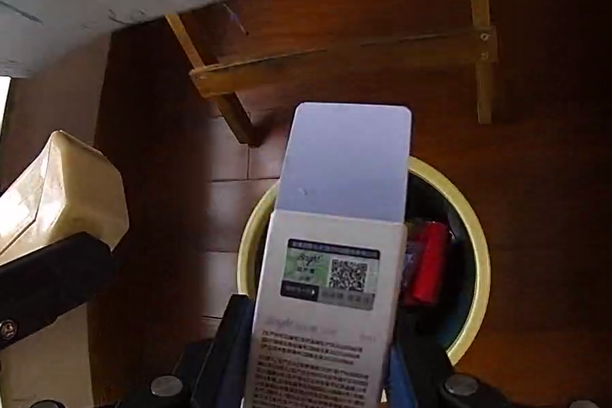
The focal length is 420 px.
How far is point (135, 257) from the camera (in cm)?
73.7
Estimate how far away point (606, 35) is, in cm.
51.3
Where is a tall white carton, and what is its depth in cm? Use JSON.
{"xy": [314, 344], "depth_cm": 9.3}
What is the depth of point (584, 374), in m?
0.466
